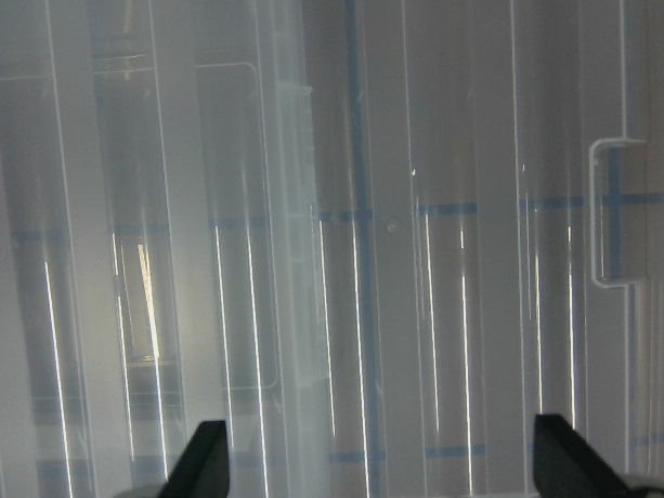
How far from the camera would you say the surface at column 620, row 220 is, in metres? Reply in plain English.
I'd say 0.474 m.
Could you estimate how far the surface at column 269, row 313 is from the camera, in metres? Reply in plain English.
The surface at column 269, row 313 sits about 0.483 m away.
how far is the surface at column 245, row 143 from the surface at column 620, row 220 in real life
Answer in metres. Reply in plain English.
Somewhere around 0.361 m.
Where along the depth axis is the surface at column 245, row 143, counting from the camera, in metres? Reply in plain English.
I'd estimate 0.468 m.
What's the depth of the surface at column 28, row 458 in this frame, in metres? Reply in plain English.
Its depth is about 0.499 m.
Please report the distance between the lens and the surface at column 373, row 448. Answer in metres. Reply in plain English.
0.496 m from the camera.
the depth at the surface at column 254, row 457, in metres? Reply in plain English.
The camera is 0.497 m from the surface at column 254, row 457.
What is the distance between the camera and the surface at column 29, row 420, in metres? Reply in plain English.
Around 0.496 m.
